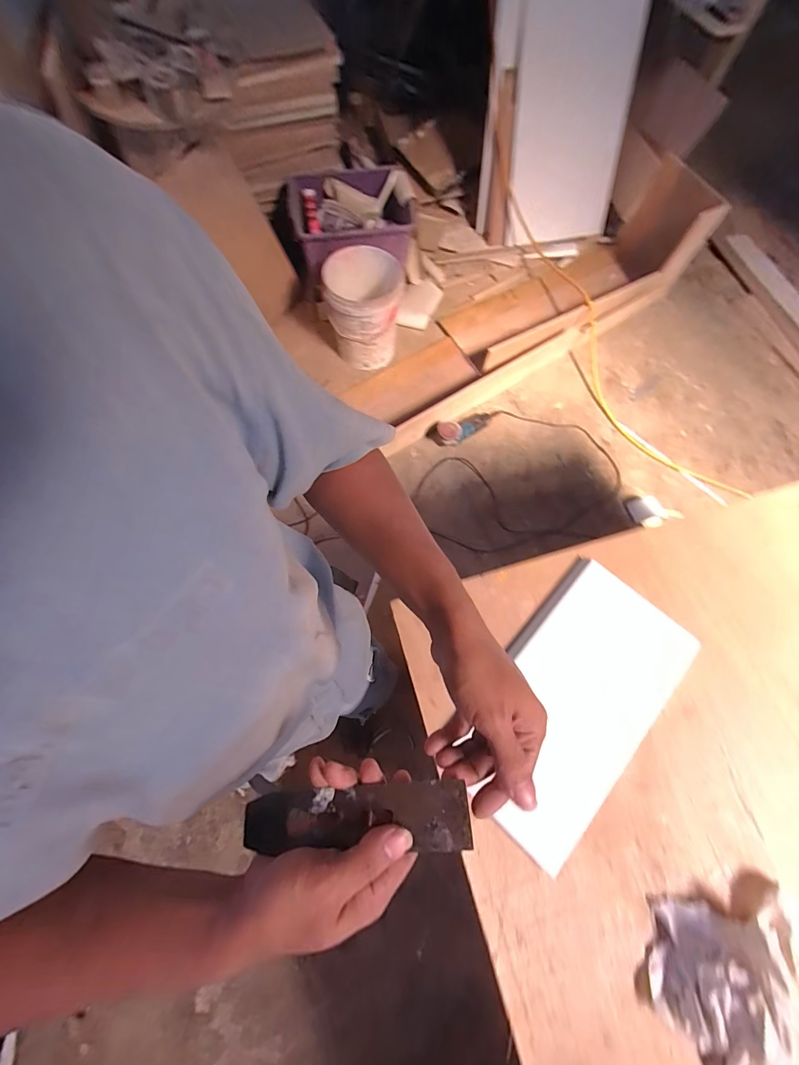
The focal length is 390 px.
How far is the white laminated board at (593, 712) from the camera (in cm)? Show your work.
Endpoints: (646, 600), (499, 827)
True size ≈ 39.5 cm
Size in the image = √((646 − 499)² + (827 − 600)²) = 270 px
Distance = focal length × true size / size in the image = 390 × 39.5 / 270 = 57.1 cm
